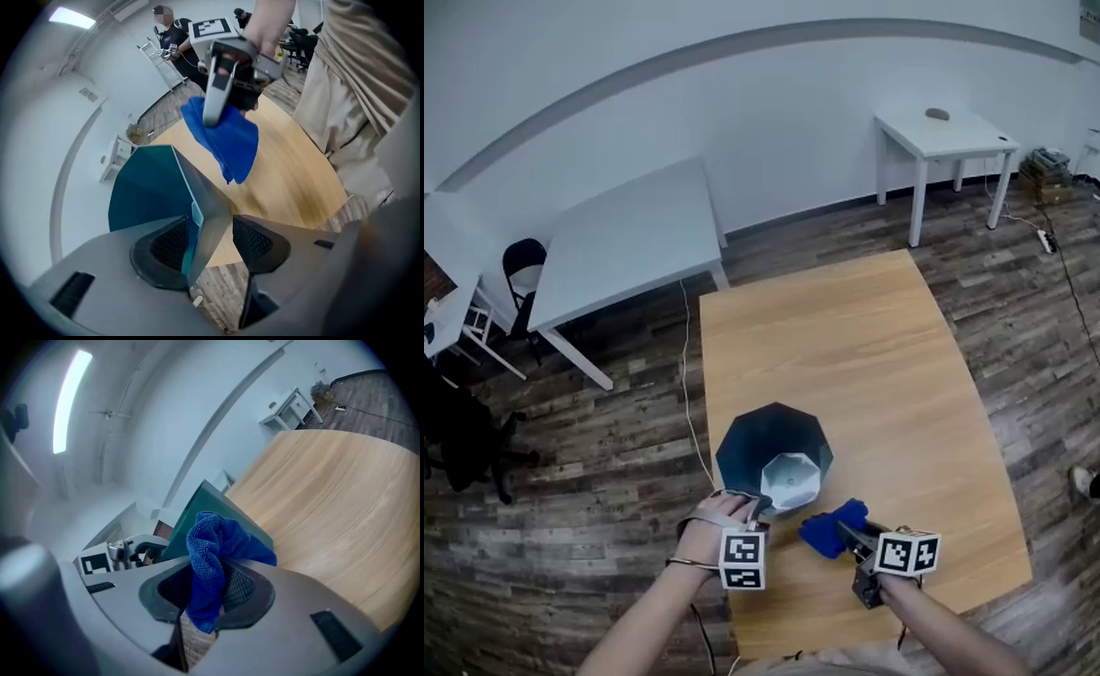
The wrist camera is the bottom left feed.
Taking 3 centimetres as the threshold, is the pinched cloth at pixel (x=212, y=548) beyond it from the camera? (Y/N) Y
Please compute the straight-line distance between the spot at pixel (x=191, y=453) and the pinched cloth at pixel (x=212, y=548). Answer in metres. 2.187 metres
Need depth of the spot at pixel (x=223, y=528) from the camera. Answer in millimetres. 97 millimetres
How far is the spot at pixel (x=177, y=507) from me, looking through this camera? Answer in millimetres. 2621 millimetres
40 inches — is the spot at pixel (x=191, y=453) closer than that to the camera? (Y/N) N
